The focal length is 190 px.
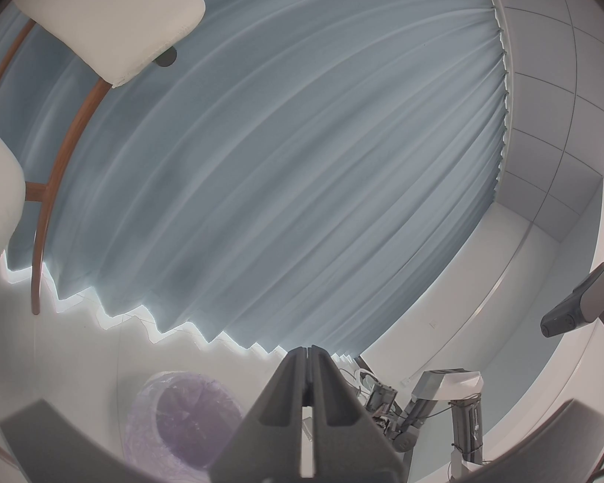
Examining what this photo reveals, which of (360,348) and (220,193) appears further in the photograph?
(360,348)

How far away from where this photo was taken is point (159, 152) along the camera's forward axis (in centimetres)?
39.0

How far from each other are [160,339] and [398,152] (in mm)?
1230

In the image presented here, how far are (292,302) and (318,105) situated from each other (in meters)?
0.815

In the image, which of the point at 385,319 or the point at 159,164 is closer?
the point at 159,164

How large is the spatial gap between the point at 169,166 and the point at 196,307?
0.508 metres

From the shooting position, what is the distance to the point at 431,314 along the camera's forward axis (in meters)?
1.692

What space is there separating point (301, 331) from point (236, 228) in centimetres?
77.8

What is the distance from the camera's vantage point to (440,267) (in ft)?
5.298

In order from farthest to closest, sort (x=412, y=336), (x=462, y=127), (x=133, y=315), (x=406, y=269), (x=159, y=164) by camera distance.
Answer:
(x=412, y=336), (x=406, y=269), (x=462, y=127), (x=133, y=315), (x=159, y=164)

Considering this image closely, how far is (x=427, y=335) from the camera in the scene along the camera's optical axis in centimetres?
162.3

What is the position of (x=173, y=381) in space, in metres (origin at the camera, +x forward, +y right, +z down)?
(0.315, -0.290, 0.311)

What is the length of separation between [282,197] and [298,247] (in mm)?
243

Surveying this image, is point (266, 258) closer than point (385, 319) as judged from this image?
Yes

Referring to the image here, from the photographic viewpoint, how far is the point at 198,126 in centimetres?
40.3

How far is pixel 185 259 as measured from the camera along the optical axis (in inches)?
23.21

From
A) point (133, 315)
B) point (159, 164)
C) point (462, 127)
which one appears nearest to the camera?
point (159, 164)

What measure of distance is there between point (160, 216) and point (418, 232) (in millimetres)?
1236

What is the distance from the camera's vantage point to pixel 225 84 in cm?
38.4

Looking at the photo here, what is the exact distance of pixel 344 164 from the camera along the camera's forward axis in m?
0.640

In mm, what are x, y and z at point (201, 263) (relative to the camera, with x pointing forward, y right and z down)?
(596, -339, 73)

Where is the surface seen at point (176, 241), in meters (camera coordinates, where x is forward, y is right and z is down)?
(0.504, -0.372, -0.004)

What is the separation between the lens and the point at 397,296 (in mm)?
1410
